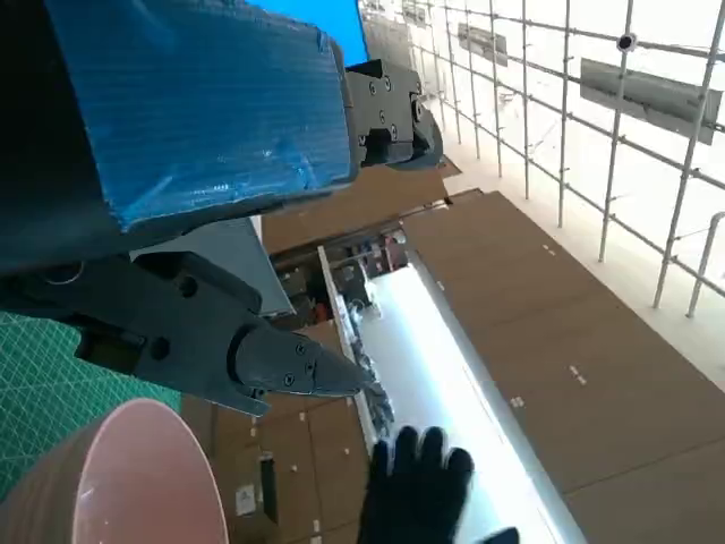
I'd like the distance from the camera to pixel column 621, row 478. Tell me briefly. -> Its depth is about 5.8 feet.
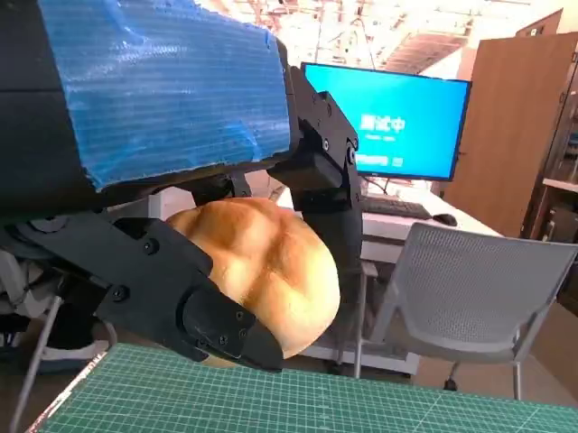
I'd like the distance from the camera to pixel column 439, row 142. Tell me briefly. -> Its depth is about 4.0 feet.
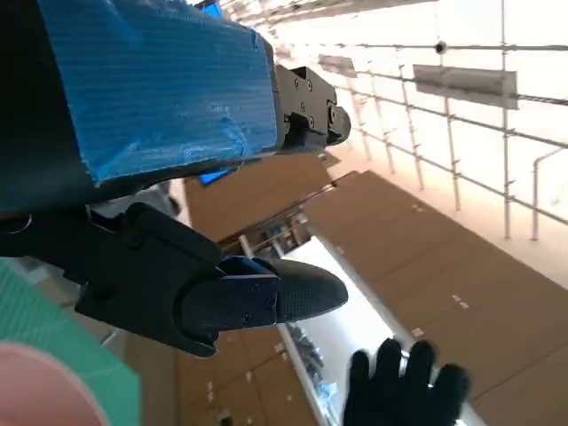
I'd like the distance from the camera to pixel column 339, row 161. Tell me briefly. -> Its depth is about 15.0 feet.
